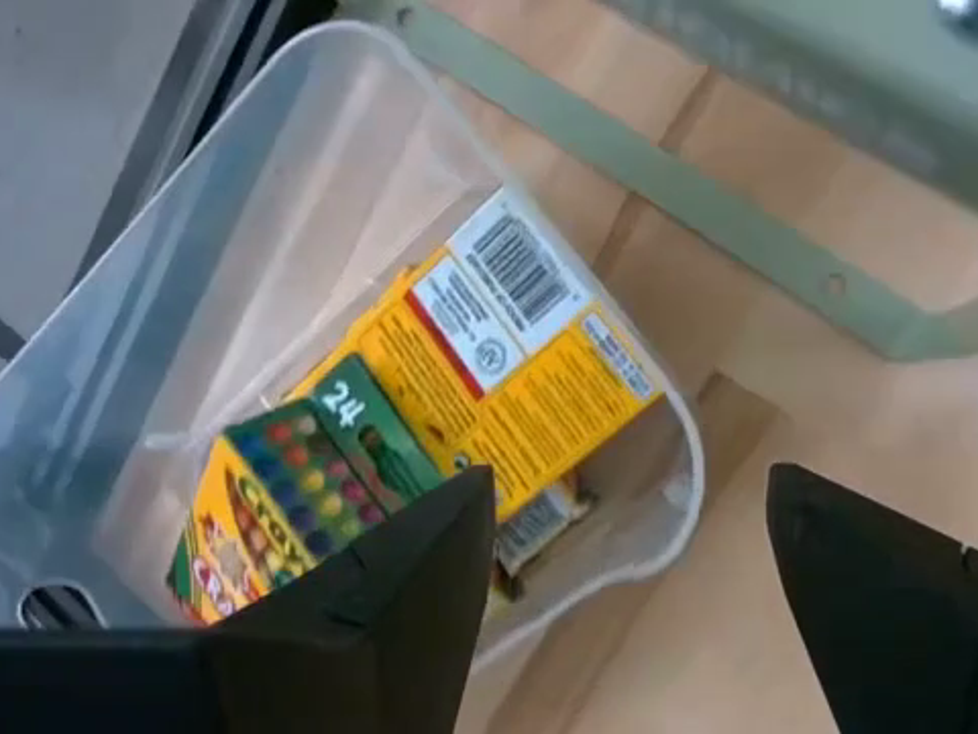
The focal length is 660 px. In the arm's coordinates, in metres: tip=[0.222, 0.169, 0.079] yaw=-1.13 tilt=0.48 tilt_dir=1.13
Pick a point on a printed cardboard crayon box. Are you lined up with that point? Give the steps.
Printed cardboard crayon box: at (508, 378)
Going straight down, the gripper lands at: (708, 440)
Error right in the picture ≈ -0.049 m
Error up in the picture ≈ 0.019 m
Picture right, in the arm's axes = (cos(yaw), sin(yaw)) = (cos(-1.13), sin(-1.13)) = (0.427, -0.904)
Picture up, in the arm's axes = (-sin(yaw), cos(yaw)) = (0.904, 0.427)
Move = error right * picture right + error up * picture up = -0.049 * (0.427, -0.904) + 0.019 * (0.904, 0.427) = (-0.004, 0.052) m
New position = tip + move = (0.222, 0.169) + (-0.004, 0.052) = (0.218, 0.221) m
Distance to move = sqrt((-0.004)^2 + 0.052^2) = 0.052 m
Lined up (within 0.02 m)? 0.052 >= 0.02, so no
